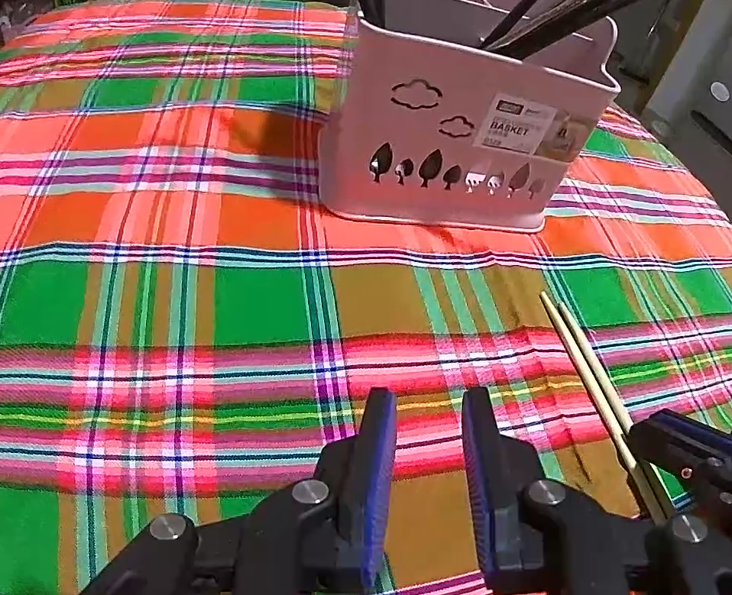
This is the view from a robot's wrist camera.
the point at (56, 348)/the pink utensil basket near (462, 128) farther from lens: pink utensil basket near (462, 128)
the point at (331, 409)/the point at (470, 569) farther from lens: point at (331, 409)
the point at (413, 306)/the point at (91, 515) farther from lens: point at (413, 306)
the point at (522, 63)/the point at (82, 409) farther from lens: point at (522, 63)
